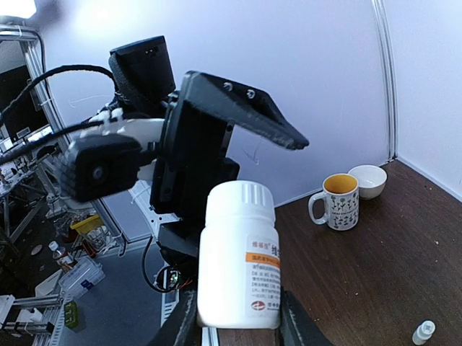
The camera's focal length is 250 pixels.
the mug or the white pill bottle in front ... The white pill bottle
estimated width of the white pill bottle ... 3.0 cm
